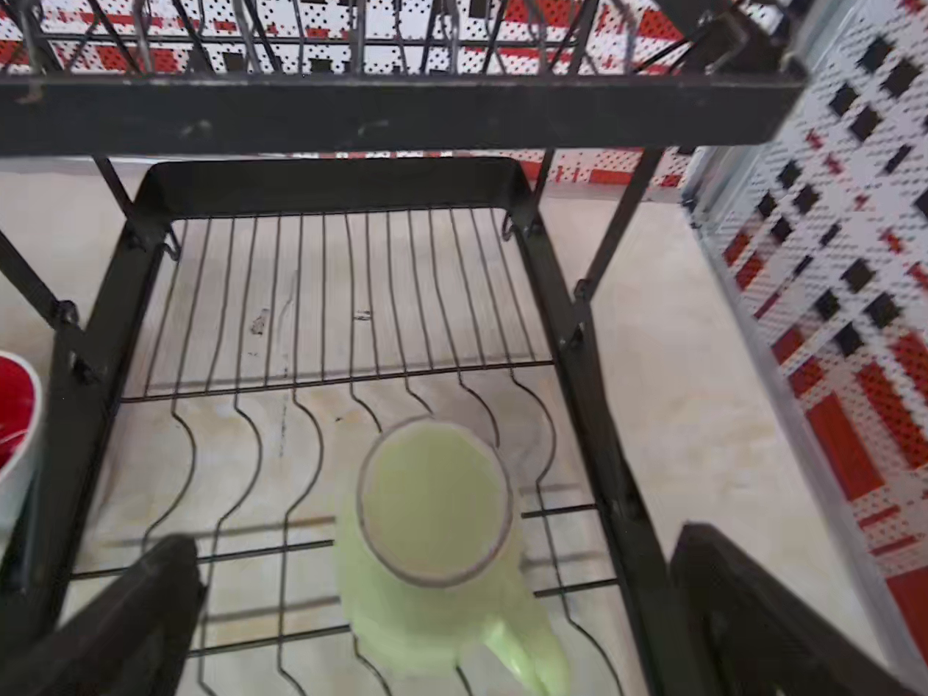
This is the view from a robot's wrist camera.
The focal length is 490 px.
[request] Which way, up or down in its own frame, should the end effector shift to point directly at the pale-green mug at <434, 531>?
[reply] Shift down.
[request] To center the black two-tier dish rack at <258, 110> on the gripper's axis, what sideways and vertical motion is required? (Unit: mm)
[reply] Move 42 mm left and 72 mm up.
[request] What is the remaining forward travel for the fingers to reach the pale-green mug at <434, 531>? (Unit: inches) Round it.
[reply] Roughly 2 in.
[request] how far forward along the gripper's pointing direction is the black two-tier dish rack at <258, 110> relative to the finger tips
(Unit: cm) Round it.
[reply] Close to 6 cm.
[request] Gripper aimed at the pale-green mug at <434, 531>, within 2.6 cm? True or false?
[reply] False.
